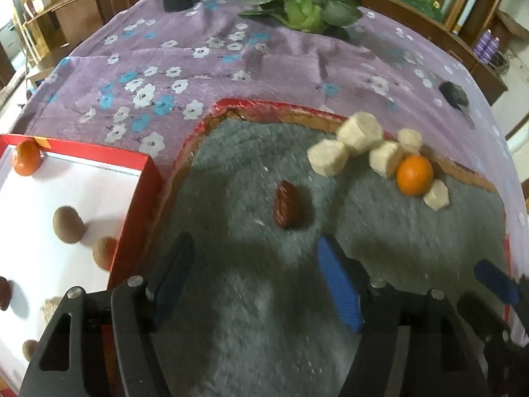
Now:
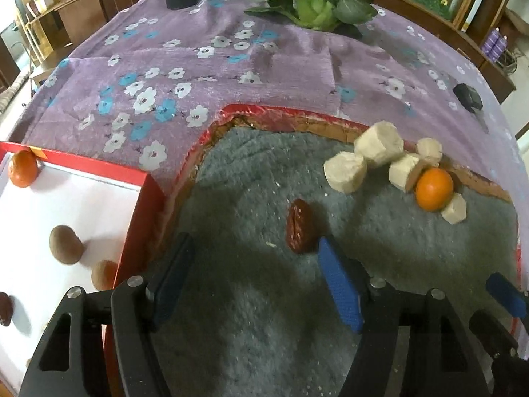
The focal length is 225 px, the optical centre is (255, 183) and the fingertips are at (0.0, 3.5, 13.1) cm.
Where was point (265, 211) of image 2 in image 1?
[254, 192]
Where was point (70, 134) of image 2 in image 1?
[71, 127]
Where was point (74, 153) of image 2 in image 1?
[78, 141]
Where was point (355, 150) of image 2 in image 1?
[337, 138]
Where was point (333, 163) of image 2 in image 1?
[316, 149]
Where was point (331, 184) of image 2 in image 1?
[314, 168]
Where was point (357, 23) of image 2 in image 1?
[345, 25]
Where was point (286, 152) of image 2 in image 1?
[273, 140]
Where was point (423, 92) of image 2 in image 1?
[407, 88]
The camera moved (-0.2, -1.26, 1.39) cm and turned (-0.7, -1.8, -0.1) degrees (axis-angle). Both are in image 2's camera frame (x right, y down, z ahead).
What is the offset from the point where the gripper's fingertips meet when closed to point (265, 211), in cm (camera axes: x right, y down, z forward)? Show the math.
In image 1: (254, 192)
Lens distortion: small
Without the rotation = (254, 192) rotated by (0.7, 1.8, 0.1) degrees = (261, 189)
Parallax in y = 189 - 211 = -22 px
Pixels from centre = 189 - 183 = 6 px
Depth = (focal length * move down - pixels from centre * move ahead) / parallax = (225 * (-1.26) - 6 * 1.39) / (-22) = (-283.5 - 8.34) / (-22) = -291.84 / (-22) = 13.3 cm
Right of the camera = (x - centre x) * depth / focal length = (265 - 255) * 13.3 / 225 = 0.6 cm
Down from the camera = (y - centre y) * depth / focal length = (211 - 183) * 13.3 / 225 = 1.7 cm
From the fingertips = (right, down, depth) - fingertips = (0.6, 1.7, 13.3) - (0.0, 3.5, 13.1) = (0.6, -1.8, 0.2) cm
Is that point where the fingertips would close? maybe
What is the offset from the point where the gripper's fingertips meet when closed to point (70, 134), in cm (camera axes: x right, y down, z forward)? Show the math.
In image 1: (71, 127)
Lens distortion: too large to triangulate
Estimated depth: about 16.2 cm
Right of the camera: about -18.3 cm
Down from the camera: about -4.9 cm
From the fingertips = (right, down, depth) - fingertips = (-18.3, -4.9, 16.2) - (0.0, 3.5, 13.1) = (-18.3, -8.4, 3.1) cm
Is that point where the fingertips would close? no
